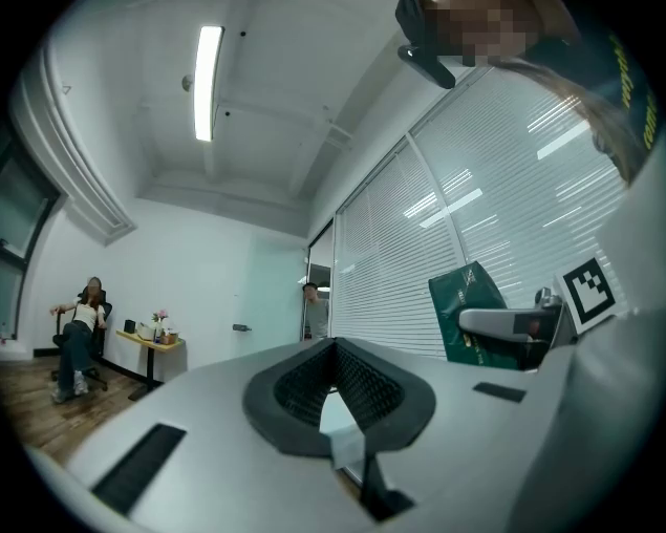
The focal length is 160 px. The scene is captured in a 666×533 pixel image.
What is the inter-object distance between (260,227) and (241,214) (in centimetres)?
45.0

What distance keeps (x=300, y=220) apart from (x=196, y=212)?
1728 millimetres

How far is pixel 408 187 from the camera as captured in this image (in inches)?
34.07

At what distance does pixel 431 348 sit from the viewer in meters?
0.56

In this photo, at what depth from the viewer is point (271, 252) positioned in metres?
2.24

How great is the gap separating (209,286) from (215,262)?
337mm

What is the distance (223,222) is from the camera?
2.05 metres

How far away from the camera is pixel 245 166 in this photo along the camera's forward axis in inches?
87.13

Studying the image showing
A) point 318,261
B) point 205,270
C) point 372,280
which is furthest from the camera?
point 318,261

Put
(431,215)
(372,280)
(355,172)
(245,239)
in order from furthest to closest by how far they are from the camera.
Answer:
(245,239) > (355,172) > (372,280) > (431,215)

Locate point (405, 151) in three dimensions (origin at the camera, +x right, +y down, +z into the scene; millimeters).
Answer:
(517, -823, 921)

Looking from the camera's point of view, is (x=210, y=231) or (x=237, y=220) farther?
(x=237, y=220)

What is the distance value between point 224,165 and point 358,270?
283.8 cm

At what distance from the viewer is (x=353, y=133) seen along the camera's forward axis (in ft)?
5.83

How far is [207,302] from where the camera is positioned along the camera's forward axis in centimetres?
166.7

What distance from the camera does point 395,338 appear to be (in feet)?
2.43

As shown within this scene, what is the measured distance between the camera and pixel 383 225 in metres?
1.03

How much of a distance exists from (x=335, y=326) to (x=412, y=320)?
2.521 ft

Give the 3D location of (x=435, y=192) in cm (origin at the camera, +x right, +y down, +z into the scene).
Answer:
(50.9, -36.7, 65.8)

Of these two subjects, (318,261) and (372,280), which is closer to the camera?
(372,280)

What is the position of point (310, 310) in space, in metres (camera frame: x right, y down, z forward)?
(-0.296, 0.587, 2.071)

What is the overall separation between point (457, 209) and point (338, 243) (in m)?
1.15

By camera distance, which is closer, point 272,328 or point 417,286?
point 417,286
